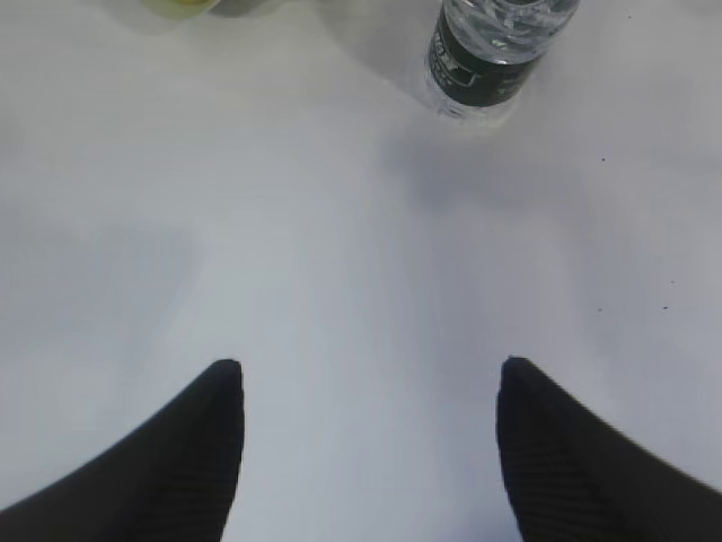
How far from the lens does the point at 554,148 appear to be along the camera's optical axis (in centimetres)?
35.8

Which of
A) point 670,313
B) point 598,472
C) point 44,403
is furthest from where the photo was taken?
point 670,313

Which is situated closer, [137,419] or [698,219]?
[137,419]

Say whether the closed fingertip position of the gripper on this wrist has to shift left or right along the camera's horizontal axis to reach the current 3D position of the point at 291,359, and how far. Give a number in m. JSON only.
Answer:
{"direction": "left", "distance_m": 0.044}

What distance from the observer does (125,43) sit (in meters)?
0.352

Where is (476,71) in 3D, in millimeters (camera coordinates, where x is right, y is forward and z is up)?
(60, 288, 93)

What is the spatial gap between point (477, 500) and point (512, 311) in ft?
0.372

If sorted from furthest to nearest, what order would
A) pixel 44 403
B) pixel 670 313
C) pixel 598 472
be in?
pixel 670 313 → pixel 44 403 → pixel 598 472

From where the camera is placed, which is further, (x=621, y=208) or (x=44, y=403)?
(x=621, y=208)

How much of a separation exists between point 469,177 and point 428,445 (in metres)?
0.166

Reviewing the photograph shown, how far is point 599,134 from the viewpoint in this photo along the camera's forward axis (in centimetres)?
36.1

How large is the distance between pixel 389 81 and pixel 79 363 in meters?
0.254

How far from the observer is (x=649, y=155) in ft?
1.184

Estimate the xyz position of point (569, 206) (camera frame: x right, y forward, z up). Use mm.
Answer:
(132, 354, 30)

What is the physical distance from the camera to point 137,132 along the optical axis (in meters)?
0.346

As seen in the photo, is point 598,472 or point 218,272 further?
point 218,272

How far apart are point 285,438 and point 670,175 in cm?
29.2

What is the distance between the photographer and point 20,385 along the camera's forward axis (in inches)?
12.74

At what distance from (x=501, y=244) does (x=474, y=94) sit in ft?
0.308

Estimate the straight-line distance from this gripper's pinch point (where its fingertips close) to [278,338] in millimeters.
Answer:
221

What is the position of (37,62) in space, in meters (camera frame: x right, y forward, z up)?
(-0.201, 0.347, 0.118)

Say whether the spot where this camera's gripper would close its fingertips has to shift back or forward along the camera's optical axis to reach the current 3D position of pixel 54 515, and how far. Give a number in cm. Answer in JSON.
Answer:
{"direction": "back", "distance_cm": 5.4}

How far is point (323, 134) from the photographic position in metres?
0.352

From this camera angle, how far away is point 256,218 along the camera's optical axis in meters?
0.343

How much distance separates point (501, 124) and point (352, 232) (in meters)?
0.119

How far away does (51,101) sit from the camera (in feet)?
1.132

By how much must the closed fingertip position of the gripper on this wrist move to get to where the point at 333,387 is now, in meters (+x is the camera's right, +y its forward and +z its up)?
(-0.019, 0.212, -0.049)
